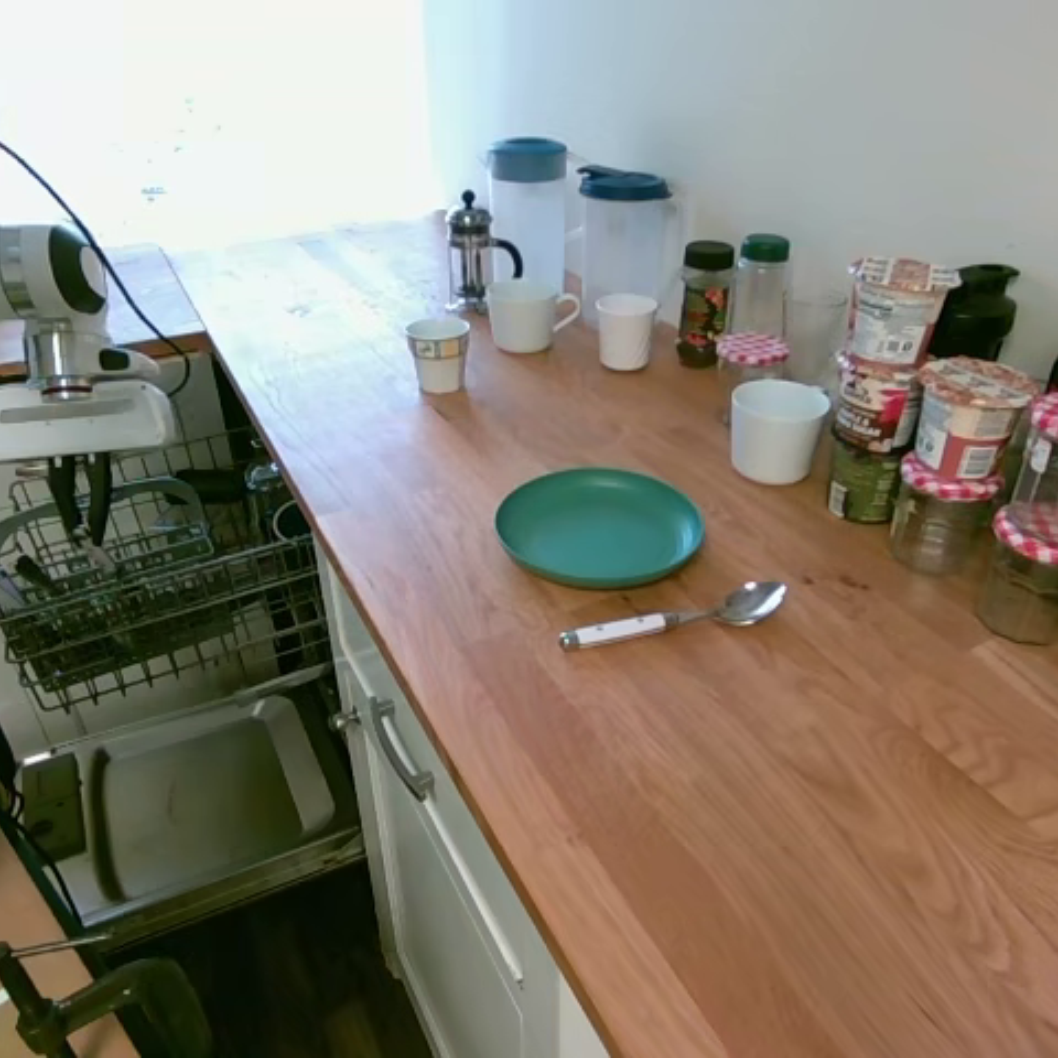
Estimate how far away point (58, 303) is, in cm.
84.3
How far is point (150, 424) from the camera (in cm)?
92.9
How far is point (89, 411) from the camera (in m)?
0.929
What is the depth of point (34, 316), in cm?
85.4
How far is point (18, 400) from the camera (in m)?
0.921
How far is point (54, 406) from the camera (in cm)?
92.6
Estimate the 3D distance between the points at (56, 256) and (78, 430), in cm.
18.8
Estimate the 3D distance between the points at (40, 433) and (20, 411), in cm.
3.3
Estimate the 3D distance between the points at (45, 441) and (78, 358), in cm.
9.9
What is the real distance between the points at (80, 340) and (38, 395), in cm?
7.7
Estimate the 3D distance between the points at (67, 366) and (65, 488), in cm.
13.0
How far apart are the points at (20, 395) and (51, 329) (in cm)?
8.3
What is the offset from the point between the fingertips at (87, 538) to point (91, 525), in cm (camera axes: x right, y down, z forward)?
1.0, -1.4, -1.0
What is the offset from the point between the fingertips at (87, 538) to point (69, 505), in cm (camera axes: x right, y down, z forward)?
-1.3, -3.6, -1.1
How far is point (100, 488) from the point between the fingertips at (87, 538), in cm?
5.8
